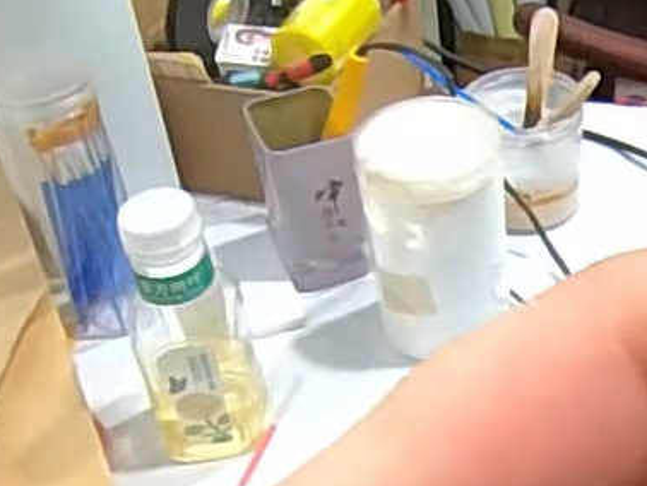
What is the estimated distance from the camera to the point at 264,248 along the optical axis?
76.7 centimetres

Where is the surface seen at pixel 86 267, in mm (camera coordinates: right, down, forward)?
(-151, 16, 697)

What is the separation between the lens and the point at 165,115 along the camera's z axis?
0.780m

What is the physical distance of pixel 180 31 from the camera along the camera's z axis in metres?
0.753

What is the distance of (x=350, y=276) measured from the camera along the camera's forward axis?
0.718m

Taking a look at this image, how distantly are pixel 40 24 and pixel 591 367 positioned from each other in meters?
0.601

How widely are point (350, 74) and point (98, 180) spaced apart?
0.167 meters

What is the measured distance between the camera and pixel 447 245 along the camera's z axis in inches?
23.36

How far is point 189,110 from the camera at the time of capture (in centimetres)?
78.2

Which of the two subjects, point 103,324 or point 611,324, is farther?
point 103,324

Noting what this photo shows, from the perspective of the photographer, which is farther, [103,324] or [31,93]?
[103,324]

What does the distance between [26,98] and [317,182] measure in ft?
0.589

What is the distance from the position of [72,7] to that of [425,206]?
25.5cm

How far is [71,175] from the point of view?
639 millimetres

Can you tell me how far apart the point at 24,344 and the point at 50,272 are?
7.8 centimetres

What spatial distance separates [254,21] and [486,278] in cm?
30.7

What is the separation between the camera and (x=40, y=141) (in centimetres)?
62.1

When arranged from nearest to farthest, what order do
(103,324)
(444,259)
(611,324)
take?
(611,324)
(444,259)
(103,324)

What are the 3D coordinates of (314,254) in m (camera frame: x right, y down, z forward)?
(-0.006, 0.007, 0.704)

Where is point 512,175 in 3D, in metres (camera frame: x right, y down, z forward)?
(0.129, -0.046, 0.708)

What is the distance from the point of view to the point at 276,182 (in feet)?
2.228

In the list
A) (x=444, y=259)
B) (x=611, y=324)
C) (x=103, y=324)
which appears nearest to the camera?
(x=611, y=324)
